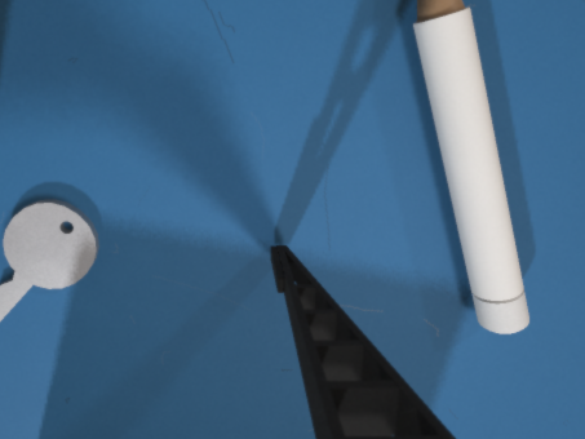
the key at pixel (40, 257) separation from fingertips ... 25 millimetres
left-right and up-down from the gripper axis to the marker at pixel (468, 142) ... Right by 98 millimetres / up by 36 millimetres
